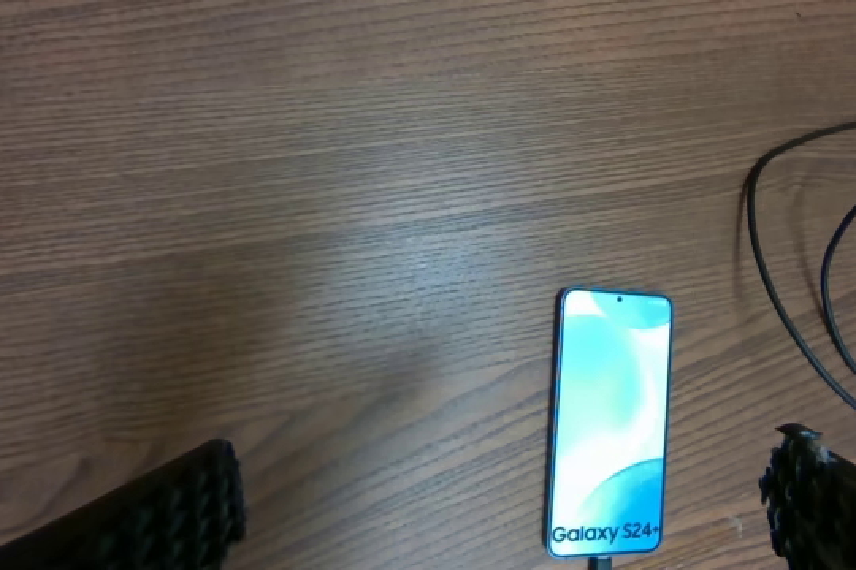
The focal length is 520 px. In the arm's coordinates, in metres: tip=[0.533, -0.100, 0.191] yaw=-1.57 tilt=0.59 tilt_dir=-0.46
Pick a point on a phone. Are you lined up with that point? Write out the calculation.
Phone: pixel (612, 341)
Where the gripper would land: (385, 367)
Gap right in the picture ~ 0.132 m
Gap up in the picture ~ 0.014 m
Picture right, in the arm's axes = (cos(yaw), sin(yaw)) = (cos(-1.57), sin(-1.57)) = (0.001, -1.000)
Picture up, in the arm's axes = (-sin(yaw), cos(yaw)) = (1.000, 0.001)
Move = gap right * picture right + gap up * picture up = 0.132 * (0.001, -1.000) + 0.014 * (1.000, 0.001) = (0.014, -0.132) m
Target = tip + move = (0.533, -0.100) + (0.014, -0.132) = (0.547, -0.232) m
Length of the move = sqrt(0.014**2 + (-0.132)**2) = 0.133 m
Lined up (within 0.02 m)? 0.133 >= 0.02, so no
